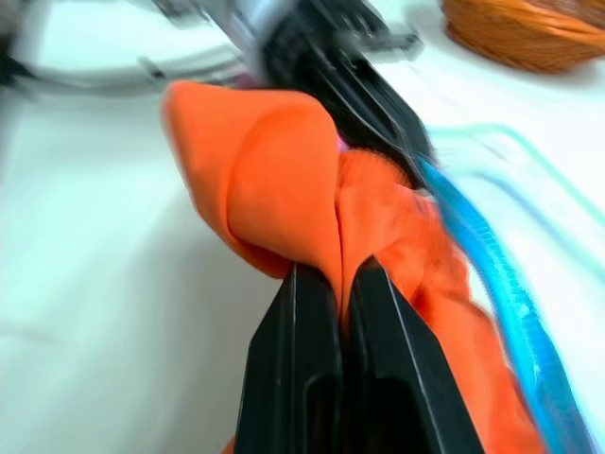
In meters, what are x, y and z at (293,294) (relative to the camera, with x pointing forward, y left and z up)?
(0.069, 0.001, -0.012)

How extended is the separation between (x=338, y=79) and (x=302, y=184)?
6.9 centimetres

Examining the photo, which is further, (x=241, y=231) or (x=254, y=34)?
(x=254, y=34)

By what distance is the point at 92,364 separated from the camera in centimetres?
16.3

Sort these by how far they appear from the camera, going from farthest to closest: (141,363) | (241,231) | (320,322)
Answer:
(141,363) → (241,231) → (320,322)

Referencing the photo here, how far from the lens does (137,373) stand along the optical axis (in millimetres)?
163

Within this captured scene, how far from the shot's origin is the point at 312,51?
0.14m

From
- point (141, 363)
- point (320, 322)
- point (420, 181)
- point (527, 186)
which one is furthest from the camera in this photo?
point (527, 186)

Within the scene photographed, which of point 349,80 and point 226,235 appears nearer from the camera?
point 226,235

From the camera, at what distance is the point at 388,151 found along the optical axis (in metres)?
0.12

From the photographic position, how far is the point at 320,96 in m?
0.14

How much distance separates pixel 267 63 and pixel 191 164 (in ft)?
0.24

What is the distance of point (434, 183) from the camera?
12.2cm

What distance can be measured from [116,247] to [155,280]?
34mm

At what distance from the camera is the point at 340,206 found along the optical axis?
0.09m

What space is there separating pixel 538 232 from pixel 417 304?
8.15 inches

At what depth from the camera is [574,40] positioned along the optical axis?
0.42 metres

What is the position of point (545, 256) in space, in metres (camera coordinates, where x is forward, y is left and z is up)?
(0.235, -0.158, -0.019)

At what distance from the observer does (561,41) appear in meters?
0.42

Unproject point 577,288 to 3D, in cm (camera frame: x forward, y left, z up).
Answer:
(21.9, -16.6, -3.7)

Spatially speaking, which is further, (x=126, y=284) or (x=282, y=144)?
(x=126, y=284)

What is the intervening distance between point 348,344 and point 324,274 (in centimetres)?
1.4

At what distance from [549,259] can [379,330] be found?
0.23m
